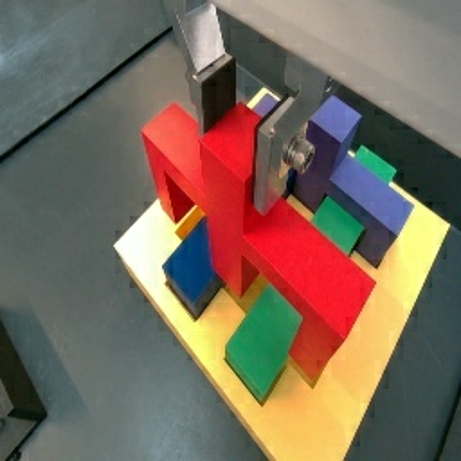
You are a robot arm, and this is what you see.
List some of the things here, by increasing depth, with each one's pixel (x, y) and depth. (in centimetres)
green block: [258, 350], 20.1 cm
yellow wooden board: [298, 420], 20.6 cm
purple block: [332, 128], 21.8 cm
blue block: [332, 128], 21.8 cm
blue block: [189, 274], 22.4 cm
purple block: [382, 211], 22.5 cm
black metal part: [27, 411], 23.6 cm
green block: [330, 218], 24.2 cm
green block: [373, 162], 26.5 cm
blue block: [267, 101], 28.1 cm

